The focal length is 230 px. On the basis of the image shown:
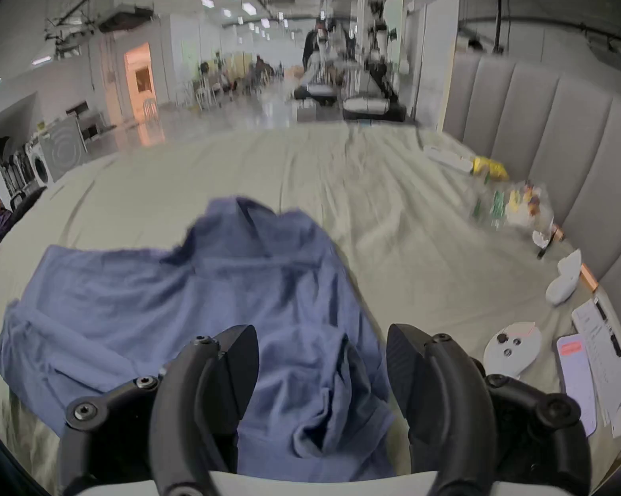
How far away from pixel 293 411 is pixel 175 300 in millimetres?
184

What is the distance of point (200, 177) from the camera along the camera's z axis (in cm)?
46.2

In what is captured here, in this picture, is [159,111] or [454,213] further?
[159,111]

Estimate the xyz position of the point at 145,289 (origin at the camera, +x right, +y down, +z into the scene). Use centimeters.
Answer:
(-21.7, 5.8, 24.3)

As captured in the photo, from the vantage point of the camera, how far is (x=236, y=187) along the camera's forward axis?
424 mm

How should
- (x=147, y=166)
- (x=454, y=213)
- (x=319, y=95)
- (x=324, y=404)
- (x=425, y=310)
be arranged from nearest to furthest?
(x=324, y=404) < (x=425, y=310) < (x=454, y=213) < (x=147, y=166) < (x=319, y=95)

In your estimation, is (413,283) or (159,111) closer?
(413,283)

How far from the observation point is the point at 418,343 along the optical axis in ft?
0.27

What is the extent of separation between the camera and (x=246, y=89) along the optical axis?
195.62 inches

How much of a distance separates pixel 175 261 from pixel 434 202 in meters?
0.43

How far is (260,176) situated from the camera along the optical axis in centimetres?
45.0

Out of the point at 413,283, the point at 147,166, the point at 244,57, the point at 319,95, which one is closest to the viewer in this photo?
the point at 413,283

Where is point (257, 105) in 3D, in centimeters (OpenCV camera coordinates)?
(-106.9, -273.7, 373.2)

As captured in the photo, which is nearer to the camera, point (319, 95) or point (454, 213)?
point (454, 213)

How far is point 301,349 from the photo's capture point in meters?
0.20

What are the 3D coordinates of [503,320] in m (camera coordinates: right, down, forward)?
(0.234, 0.095, 0.201)

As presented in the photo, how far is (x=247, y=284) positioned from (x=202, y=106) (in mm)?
5434

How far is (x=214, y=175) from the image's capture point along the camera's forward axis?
1.534 feet

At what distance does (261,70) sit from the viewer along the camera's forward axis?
4.77m

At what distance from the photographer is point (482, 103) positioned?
0.46 metres

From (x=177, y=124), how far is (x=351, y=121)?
3373mm

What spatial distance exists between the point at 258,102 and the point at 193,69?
122.37 inches

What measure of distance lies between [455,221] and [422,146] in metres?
0.38
